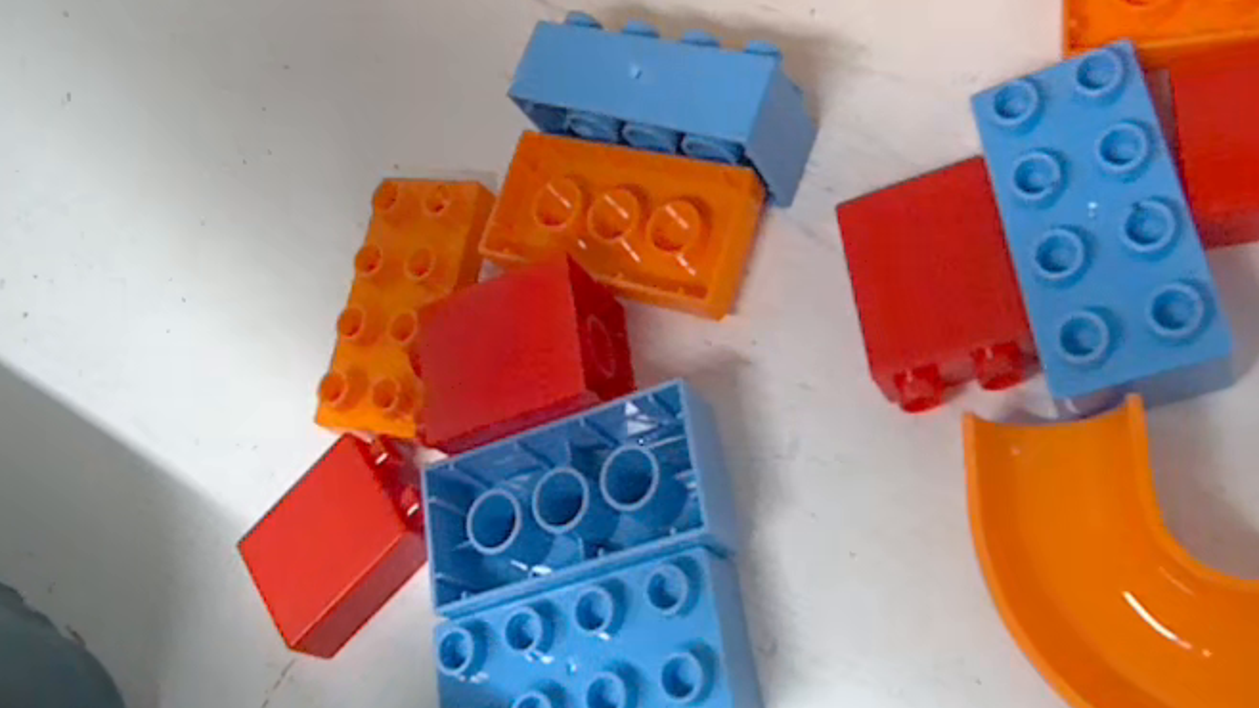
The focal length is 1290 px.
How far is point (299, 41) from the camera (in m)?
0.38
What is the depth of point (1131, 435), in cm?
22.7
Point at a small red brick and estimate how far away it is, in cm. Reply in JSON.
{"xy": [330, 544], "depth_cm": 30.1}
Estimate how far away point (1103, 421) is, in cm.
23.5
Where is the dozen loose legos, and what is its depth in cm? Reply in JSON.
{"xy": [1095, 219], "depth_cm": 24.1}
